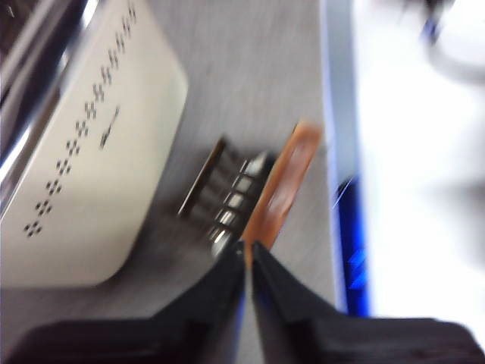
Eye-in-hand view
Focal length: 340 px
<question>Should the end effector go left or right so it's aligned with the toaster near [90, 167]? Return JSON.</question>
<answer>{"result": "left"}</answer>
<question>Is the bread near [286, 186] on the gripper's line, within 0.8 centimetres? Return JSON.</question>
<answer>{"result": false}</answer>
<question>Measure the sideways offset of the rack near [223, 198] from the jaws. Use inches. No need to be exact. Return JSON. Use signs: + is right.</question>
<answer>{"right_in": -1}</answer>
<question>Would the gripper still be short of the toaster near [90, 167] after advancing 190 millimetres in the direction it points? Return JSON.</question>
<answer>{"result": false}</answer>
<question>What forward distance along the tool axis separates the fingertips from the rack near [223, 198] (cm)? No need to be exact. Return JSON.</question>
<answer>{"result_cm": 21}</answer>
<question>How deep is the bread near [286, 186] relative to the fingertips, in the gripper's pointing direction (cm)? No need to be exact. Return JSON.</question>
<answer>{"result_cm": 7}</answer>
